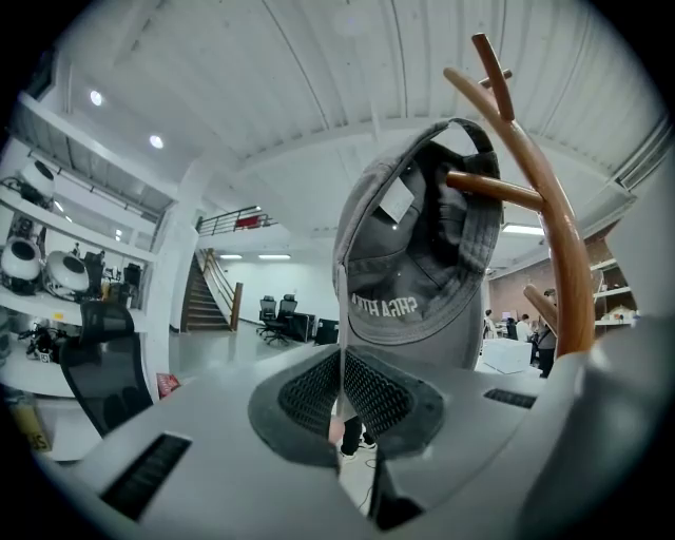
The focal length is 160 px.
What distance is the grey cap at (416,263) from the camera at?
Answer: About 5.9 in.
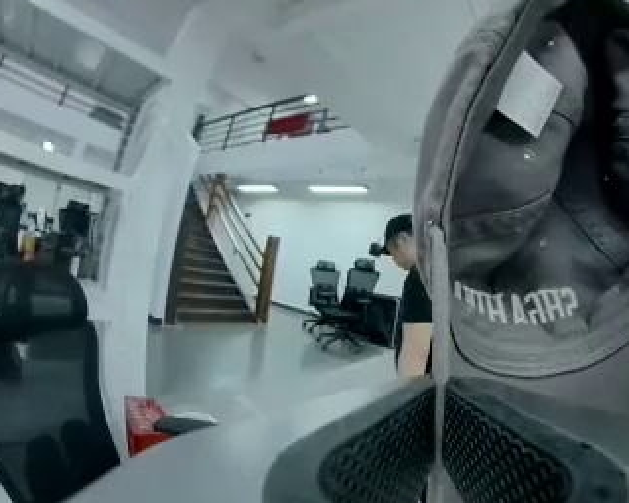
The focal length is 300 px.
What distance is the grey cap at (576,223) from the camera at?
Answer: About 4.3 in.
